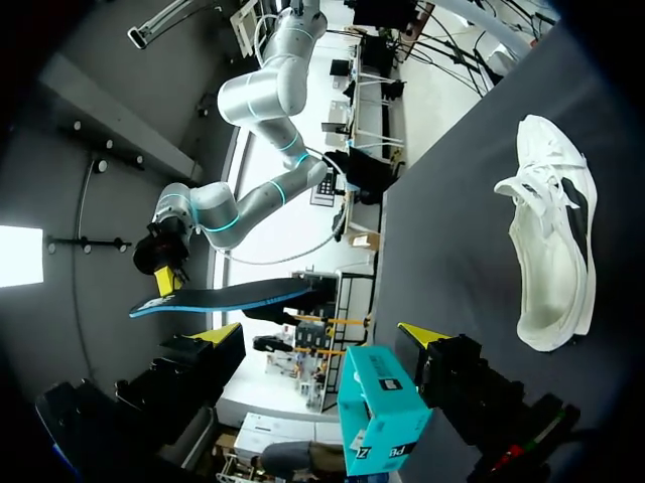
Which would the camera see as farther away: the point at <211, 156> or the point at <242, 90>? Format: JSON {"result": "point at <211, 156>"}
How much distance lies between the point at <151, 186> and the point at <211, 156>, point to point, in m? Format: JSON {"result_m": 1.16}
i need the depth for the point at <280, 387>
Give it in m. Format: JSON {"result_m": 3.24}
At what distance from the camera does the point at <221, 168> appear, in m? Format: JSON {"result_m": 2.94}
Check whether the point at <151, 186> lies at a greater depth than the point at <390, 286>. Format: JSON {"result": true}
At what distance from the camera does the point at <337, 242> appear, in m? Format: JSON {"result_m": 2.99}
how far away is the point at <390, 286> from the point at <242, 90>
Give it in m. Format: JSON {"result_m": 0.81}
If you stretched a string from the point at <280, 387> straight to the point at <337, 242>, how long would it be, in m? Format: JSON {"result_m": 2.84}
